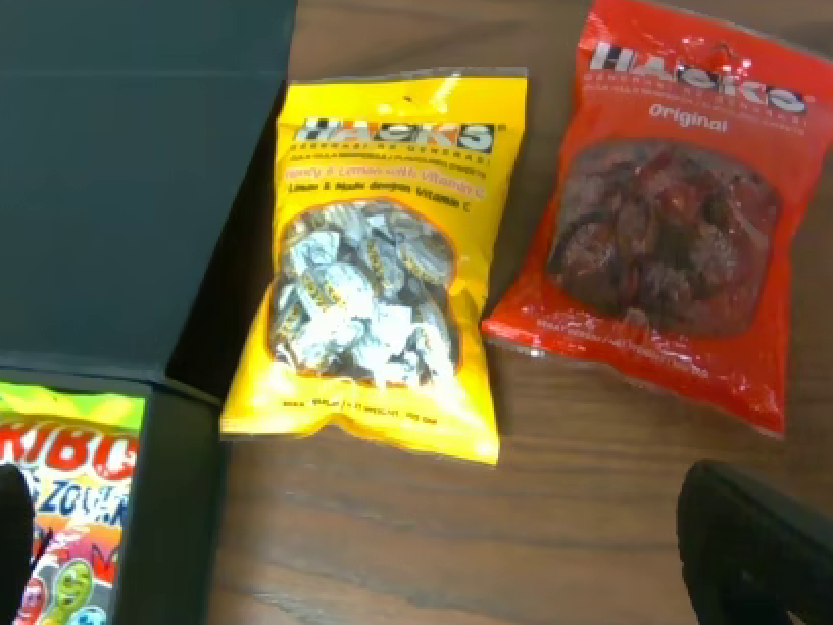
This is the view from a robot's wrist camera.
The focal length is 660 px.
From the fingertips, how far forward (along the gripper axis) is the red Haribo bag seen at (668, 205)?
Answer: Estimated 173 millimetres.
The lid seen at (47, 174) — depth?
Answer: Approximately 292 millimetres.
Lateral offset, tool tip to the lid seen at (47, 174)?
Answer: Roughly 133 millimetres to the left.
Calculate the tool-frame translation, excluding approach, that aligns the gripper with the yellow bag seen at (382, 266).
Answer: The alignment correction needed for the yellow bag seen at (382, 266) in the gripper's own frame is 14 millimetres to the right and 36 millimetres down.
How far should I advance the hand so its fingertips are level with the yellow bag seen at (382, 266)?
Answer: That'd be 168 millimetres.
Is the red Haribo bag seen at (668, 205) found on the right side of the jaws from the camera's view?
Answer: Yes.
